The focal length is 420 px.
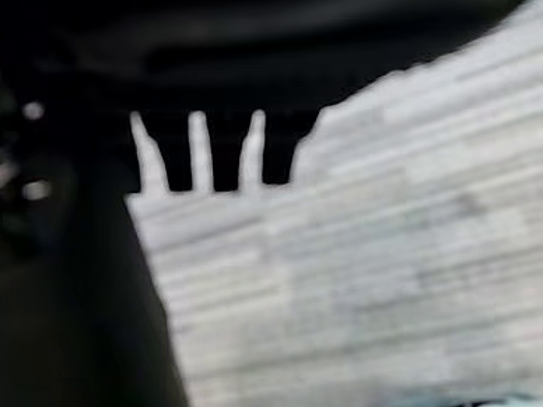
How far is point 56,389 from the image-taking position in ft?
0.22

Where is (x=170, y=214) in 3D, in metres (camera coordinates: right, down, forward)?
(-0.171, 0.019, 0.689)

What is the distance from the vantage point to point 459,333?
1.689ft

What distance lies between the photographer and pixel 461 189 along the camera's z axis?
22.00 inches

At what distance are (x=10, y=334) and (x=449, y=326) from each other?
534 mm

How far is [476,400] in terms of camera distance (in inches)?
19.13

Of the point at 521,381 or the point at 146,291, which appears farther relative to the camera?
the point at 521,381

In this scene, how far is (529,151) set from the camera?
54.7 cm

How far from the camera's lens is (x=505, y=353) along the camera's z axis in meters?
0.50

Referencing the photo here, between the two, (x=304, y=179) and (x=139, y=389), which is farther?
(x=304, y=179)

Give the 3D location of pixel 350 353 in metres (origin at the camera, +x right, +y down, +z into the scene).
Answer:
(0.096, 0.186, 0.543)

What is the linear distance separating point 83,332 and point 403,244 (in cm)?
53.2

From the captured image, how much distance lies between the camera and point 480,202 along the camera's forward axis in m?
0.55

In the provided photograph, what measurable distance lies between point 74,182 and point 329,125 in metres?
0.60

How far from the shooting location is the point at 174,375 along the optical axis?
8.9 centimetres

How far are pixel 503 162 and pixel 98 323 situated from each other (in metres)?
0.58

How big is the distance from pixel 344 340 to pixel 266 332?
0.344 ft

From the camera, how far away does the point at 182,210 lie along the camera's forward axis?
68.2cm

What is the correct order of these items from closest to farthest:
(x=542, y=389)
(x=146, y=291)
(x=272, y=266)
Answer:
(x=146, y=291)
(x=542, y=389)
(x=272, y=266)

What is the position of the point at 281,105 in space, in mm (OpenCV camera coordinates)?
(1, -15, 66)

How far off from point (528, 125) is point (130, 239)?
0.60 meters

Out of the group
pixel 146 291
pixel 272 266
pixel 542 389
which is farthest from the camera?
pixel 272 266
